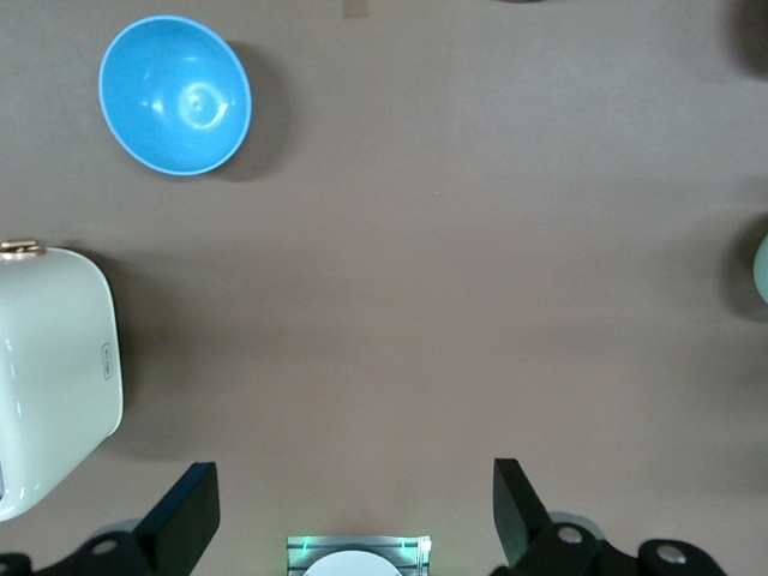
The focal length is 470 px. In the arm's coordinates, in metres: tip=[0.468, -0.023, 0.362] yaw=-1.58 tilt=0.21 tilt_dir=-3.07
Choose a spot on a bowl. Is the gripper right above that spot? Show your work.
Bowl: pixel (174, 90)
Where the gripper would land: (371, 252)
Gap right in the picture ≈ -0.189 m
Gap up in the picture ≈ 0.170 m
Picture right, in the arm's axes = (cos(yaw), sin(yaw)) = (cos(-1.58), sin(-1.58)) = (-0.009, -1.000)
Picture up, in the arm's axes = (-sin(yaw), cos(yaw)) = (1.000, -0.009)
Move = gap right * picture right + gap up * picture up = -0.189 * (-0.009, -1.000) + 0.170 * (1.000, -0.009) = (0.172, 0.187) m
New position = tip + move = (0.468, -0.023) + (0.172, 0.187) = (0.640, 0.164) m
Distance to move = sqrt(0.172^2 + 0.187^2) = 0.254 m
Lined up (within 0.02 m)? 0.254 >= 0.02, so no
